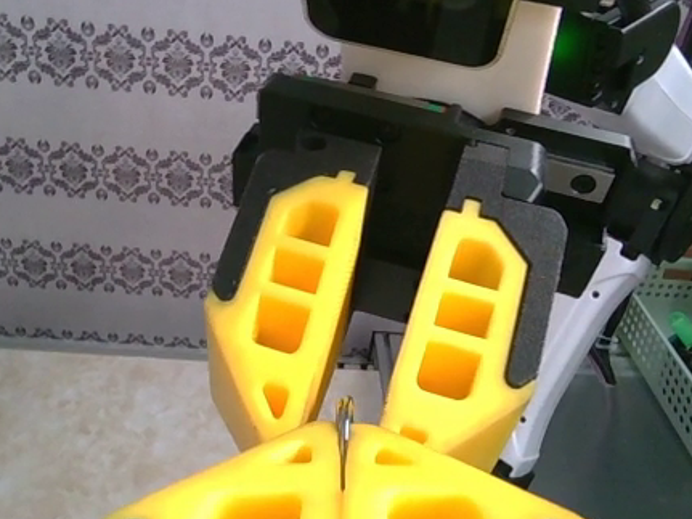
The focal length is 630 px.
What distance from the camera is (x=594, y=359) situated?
84.4 centimetres

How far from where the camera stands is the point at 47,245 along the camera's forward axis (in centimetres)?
76.1

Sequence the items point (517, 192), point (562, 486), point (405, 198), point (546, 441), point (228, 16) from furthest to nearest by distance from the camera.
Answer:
1. point (546, 441)
2. point (562, 486)
3. point (228, 16)
4. point (405, 198)
5. point (517, 192)

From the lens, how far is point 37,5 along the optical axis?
2.003 feet

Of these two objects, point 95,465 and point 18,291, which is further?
point 18,291

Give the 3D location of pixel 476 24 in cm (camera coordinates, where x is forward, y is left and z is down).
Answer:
(12.8, -2.7, -4.8)

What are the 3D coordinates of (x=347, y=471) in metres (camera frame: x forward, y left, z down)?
(0.077, 0.000, 0.025)

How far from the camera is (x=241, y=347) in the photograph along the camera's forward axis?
122mm

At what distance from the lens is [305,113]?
0.509 feet

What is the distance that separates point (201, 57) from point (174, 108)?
0.216 ft

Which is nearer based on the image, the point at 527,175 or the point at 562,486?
the point at 527,175

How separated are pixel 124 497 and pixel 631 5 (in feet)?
1.914

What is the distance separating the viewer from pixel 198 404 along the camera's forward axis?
0.714 m

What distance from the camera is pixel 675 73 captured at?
355 millimetres

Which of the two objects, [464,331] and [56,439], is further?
[56,439]

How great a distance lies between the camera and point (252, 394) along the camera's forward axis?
11.7 cm

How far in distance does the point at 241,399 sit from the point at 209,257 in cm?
68.2

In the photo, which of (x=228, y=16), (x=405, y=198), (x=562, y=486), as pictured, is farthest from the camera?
(x=562, y=486)

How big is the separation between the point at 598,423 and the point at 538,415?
326 mm

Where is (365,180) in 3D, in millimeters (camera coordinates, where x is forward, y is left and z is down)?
(143, -4, -18)

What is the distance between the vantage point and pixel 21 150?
2.276ft

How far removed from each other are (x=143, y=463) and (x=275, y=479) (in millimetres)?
622

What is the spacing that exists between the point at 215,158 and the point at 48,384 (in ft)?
1.038
